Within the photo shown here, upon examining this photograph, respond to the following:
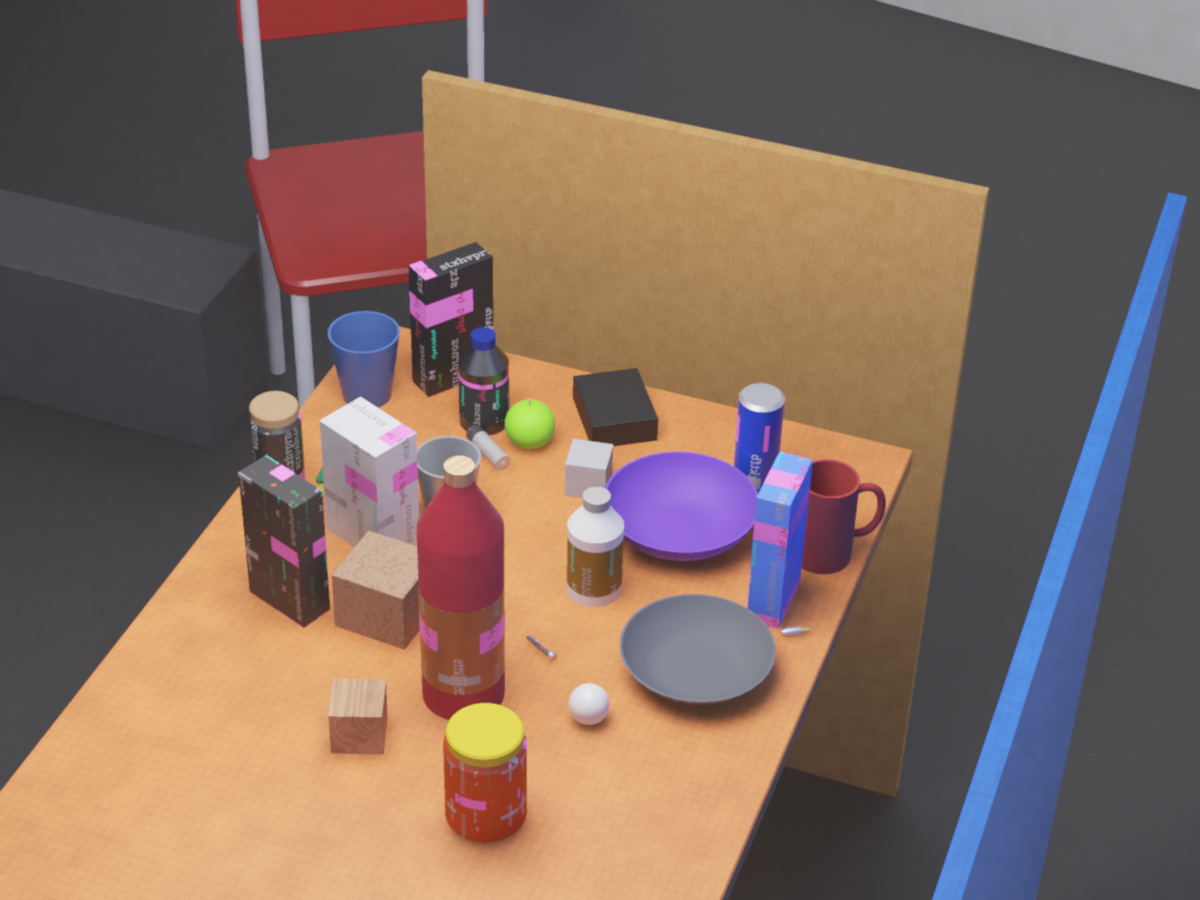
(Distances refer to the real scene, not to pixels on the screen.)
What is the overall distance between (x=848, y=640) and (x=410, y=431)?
0.990m

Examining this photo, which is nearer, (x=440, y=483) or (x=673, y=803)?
(x=673, y=803)

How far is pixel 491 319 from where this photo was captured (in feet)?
9.334

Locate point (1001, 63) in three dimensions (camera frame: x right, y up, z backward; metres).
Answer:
(0.907, 0.873, -5.212)

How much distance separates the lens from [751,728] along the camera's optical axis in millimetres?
2424

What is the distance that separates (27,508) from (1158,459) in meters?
1.978

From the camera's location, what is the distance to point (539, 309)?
3.145 metres

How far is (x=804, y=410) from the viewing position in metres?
3.086

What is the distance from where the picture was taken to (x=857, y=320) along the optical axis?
9.741 feet

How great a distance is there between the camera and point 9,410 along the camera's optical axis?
13.578ft

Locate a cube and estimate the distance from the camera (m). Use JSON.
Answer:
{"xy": [587, 466], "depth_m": 2.682}

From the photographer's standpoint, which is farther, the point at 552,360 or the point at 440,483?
the point at 552,360

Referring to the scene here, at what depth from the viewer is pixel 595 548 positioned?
8.235 feet

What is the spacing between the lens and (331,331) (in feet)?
9.193

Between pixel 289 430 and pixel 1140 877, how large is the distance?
148.4cm

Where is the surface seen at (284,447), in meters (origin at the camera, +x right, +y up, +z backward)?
(-0.363, 0.003, -2.654)

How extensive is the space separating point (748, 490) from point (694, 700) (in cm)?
34.8

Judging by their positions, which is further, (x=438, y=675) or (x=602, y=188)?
(x=602, y=188)
